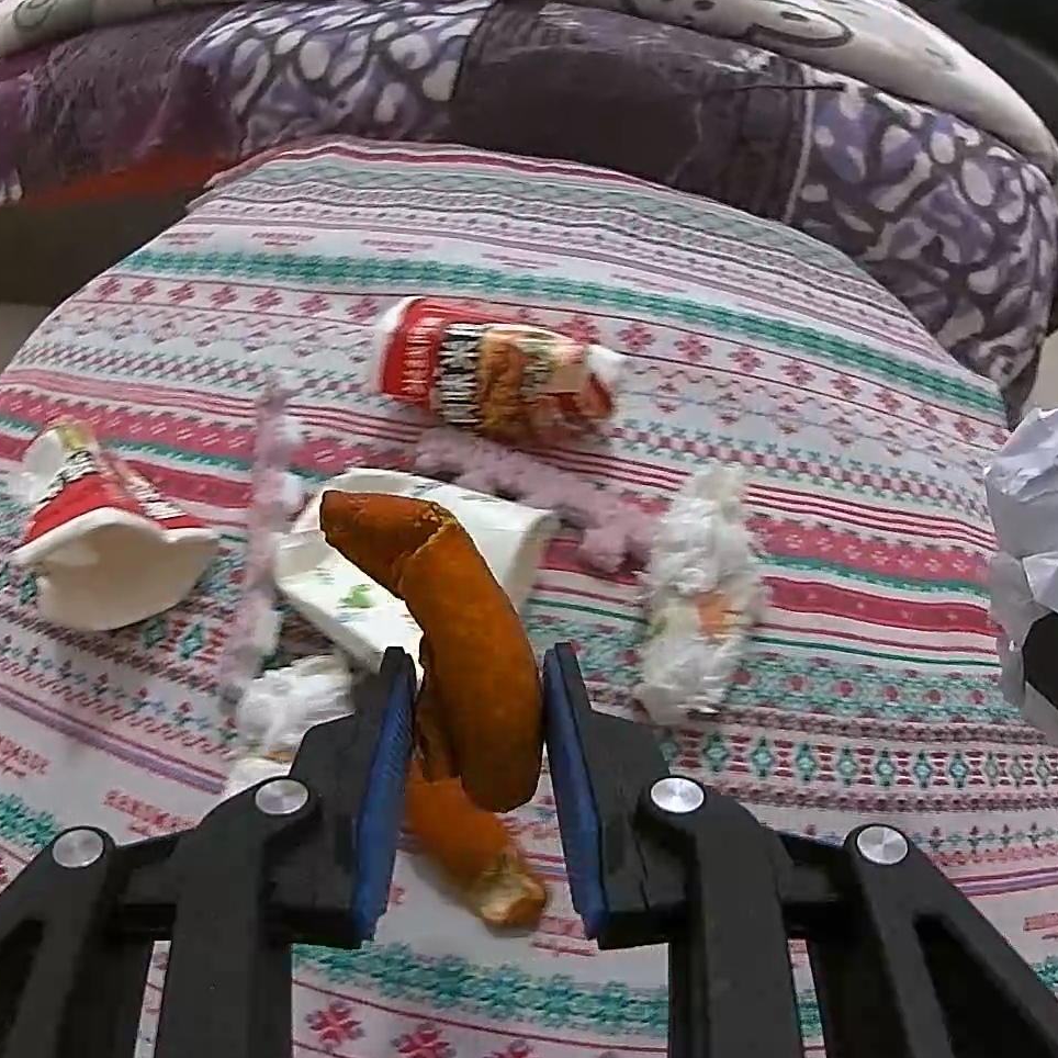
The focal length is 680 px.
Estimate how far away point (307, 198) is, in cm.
40.3
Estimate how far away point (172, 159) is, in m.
0.509
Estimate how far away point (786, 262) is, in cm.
37.9
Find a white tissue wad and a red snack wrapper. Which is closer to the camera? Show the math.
White tissue wad: at (1050, 572), depth ≈ 11.5 cm
Red snack wrapper: at (514, 383), depth ≈ 25.3 cm
Compare the depths: 11.5 < 25.3
Answer: white tissue wad
